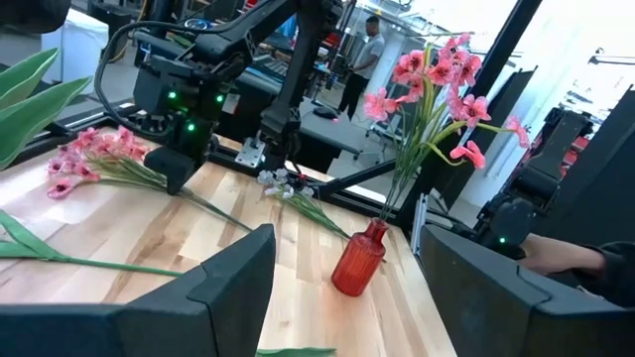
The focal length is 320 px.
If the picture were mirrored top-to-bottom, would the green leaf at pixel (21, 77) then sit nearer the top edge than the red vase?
no
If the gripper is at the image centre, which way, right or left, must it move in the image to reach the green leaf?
left
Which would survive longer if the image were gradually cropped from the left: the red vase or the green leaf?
the red vase
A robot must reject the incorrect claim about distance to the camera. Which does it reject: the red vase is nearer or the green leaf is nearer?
the red vase is nearer
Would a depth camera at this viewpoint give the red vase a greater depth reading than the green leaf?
yes
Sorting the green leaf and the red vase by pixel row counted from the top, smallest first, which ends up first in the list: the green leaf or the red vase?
the green leaf
